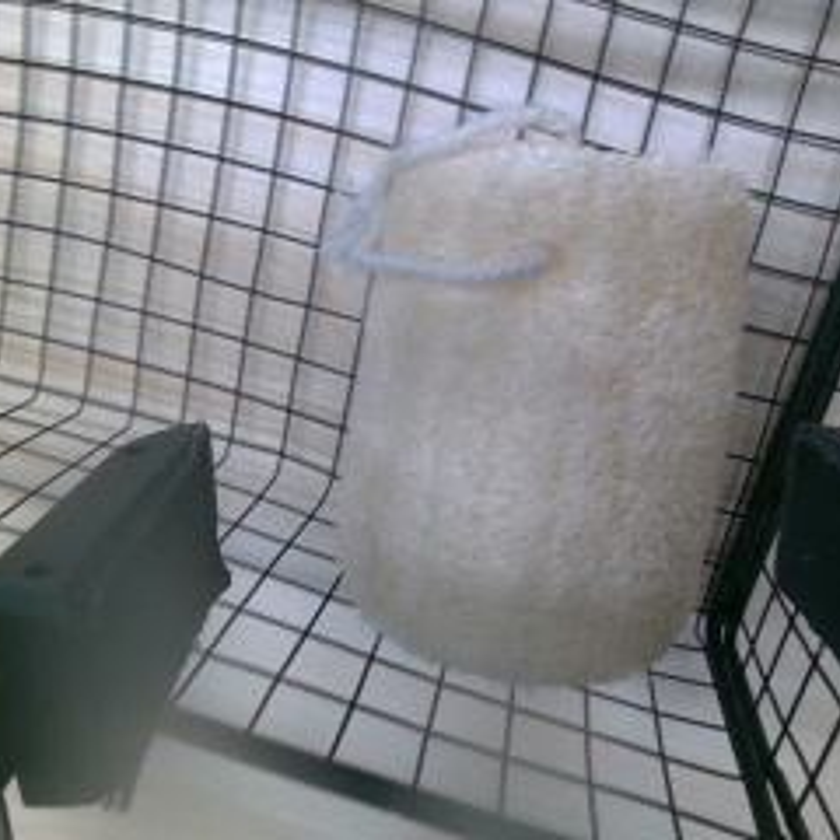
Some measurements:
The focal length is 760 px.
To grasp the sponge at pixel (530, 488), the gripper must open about 5.8 cm.
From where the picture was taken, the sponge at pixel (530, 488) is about 10.8 cm away.
